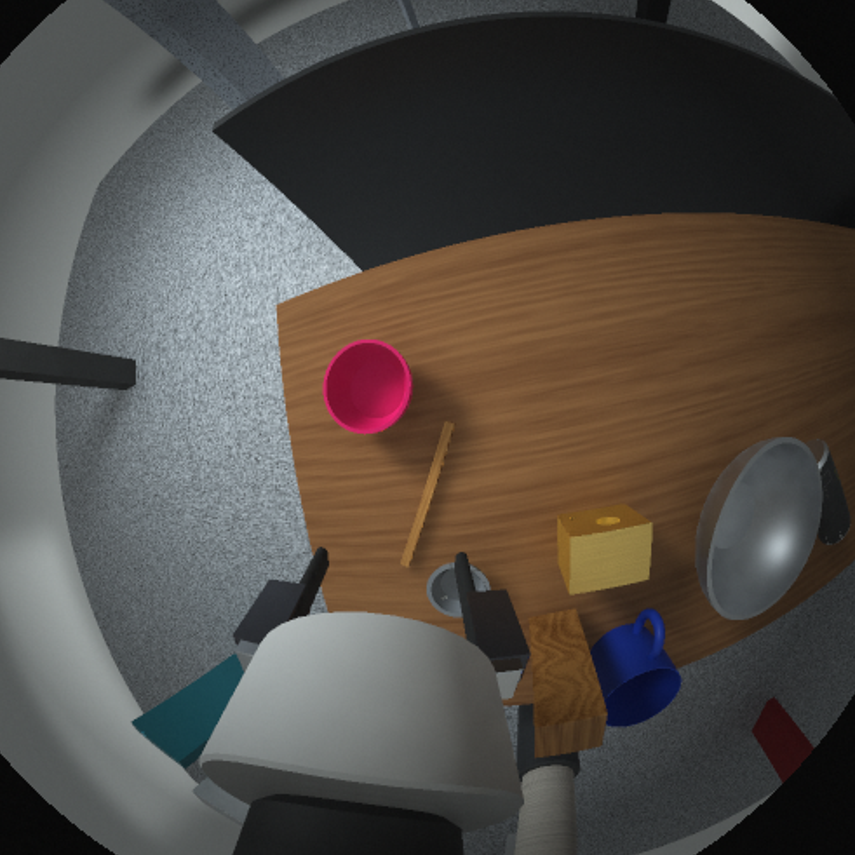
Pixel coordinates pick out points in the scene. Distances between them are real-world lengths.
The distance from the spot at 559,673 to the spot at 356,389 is 30.0 cm.
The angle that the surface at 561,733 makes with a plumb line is 89 degrees.
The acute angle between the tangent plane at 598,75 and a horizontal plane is 90 degrees.
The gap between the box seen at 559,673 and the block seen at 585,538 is 5.3 cm.
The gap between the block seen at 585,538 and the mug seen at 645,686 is 5.2 cm.
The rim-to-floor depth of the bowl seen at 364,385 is 2.9 cm.
